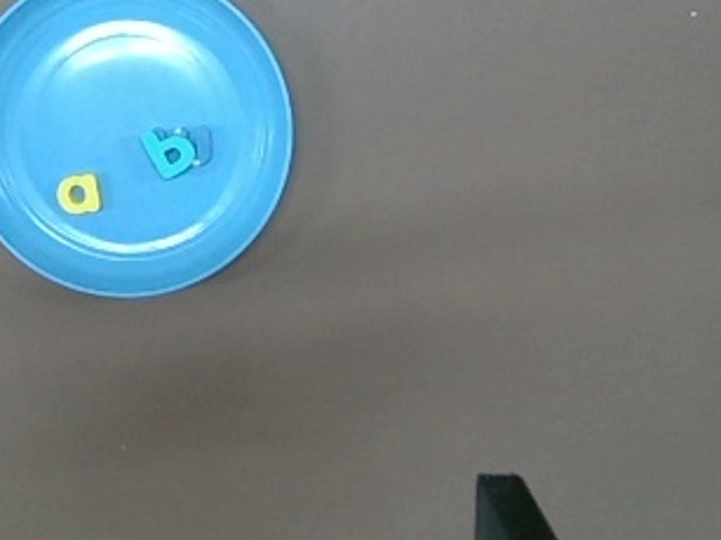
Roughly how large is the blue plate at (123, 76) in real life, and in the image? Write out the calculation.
Physical span ≈ 19.7 cm
Opposite edges: (7, 13), (243, 249)
Span in the image = √((243 − 7)² + (249 − 13)²) = 334 px
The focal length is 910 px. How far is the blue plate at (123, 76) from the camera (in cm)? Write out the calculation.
Distance = focal length × physical span / span in the image = 910 × 19.7 / 334 = 53.7 cm
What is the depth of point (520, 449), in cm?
59.5
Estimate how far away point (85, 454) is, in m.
0.58
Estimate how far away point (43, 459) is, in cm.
58.1
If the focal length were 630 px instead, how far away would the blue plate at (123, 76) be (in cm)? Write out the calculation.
Distance = focal length × physical span / span in the image = 630 × 19.7 / 334 = 37.2 cm
